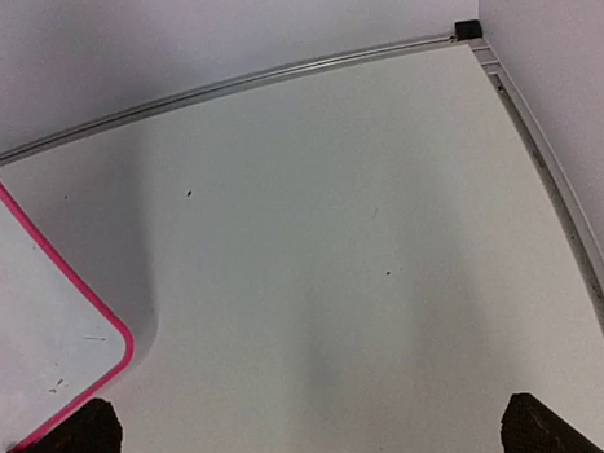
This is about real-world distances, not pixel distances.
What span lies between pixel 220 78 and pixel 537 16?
0.37m

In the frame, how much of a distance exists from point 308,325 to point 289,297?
2.8cm

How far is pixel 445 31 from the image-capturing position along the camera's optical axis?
47.6 cm

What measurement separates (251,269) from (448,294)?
0.15m

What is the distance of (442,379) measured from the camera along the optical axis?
0.26 meters

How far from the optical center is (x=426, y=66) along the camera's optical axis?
438 mm

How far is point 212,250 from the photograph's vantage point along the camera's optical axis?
365 mm

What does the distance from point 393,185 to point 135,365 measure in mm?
251

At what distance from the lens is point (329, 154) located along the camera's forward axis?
0.40 meters

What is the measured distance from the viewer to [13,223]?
233mm

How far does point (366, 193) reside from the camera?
1.180 feet

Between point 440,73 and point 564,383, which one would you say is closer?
point 564,383

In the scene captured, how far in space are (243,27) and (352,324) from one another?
35.1cm

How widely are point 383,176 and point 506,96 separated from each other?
16.8 centimetres

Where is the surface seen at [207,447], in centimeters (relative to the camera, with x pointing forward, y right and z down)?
(27.0, -6.3, 14.8)

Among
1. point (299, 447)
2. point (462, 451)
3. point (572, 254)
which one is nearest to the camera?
point (462, 451)

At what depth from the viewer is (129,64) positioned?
1.621 ft

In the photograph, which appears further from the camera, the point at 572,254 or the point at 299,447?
the point at 572,254

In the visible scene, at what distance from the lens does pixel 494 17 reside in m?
0.41

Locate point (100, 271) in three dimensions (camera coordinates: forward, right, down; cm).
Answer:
(38.3, -18.6, 4.3)

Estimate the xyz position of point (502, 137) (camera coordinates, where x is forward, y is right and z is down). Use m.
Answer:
(0.358, 0.175, -0.076)

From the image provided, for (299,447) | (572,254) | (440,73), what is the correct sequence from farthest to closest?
(440,73) → (572,254) → (299,447)

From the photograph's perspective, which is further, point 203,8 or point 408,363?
point 203,8
